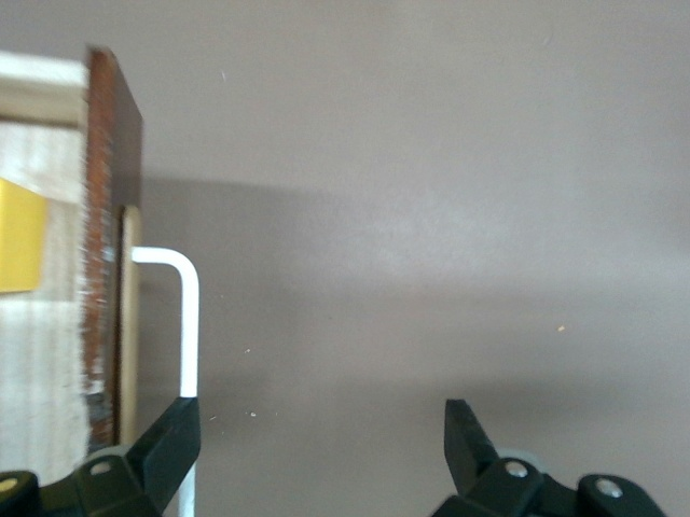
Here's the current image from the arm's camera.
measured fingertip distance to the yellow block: 17 cm
